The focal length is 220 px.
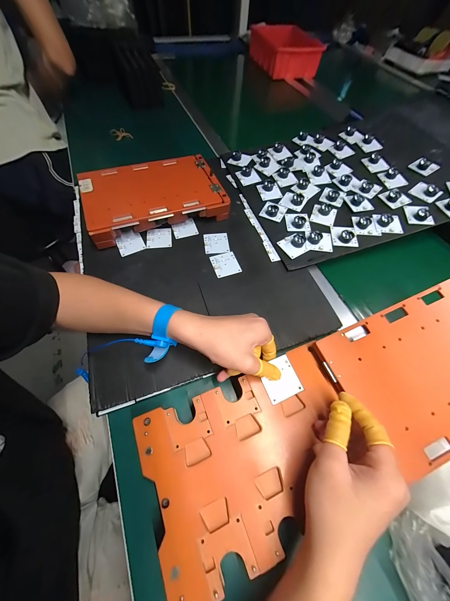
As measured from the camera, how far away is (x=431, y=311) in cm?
29.2

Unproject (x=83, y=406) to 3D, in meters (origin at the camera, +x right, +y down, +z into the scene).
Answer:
(-0.278, 0.208, 0.441)

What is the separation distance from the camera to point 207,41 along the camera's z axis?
38.49 inches

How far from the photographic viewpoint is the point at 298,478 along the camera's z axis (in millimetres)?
235

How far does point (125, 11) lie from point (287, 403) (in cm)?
120.2

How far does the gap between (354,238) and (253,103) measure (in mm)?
945

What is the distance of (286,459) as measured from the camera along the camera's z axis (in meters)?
0.240

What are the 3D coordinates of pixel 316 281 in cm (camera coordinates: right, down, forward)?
(15.6, -3.2, 37.9)

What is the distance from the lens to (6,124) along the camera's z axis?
1.630 ft

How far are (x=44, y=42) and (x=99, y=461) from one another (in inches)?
37.47

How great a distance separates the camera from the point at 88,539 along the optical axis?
35.9 cm

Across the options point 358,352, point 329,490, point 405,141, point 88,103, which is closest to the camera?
point 329,490

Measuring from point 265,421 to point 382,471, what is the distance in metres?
0.111

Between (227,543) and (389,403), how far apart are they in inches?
8.55

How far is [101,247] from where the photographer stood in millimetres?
385

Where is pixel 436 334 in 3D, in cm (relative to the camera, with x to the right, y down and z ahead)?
(26.4, 4.3, 28.0)

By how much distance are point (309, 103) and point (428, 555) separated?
1.538 meters

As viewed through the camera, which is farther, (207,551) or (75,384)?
(75,384)

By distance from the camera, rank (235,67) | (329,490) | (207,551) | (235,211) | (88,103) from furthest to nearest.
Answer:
1. (235,67)
2. (88,103)
3. (235,211)
4. (207,551)
5. (329,490)

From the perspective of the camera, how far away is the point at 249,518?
21.7 centimetres

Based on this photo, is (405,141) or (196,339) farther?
(405,141)

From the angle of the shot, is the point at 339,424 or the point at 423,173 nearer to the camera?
the point at 339,424

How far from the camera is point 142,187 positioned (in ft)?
1.516
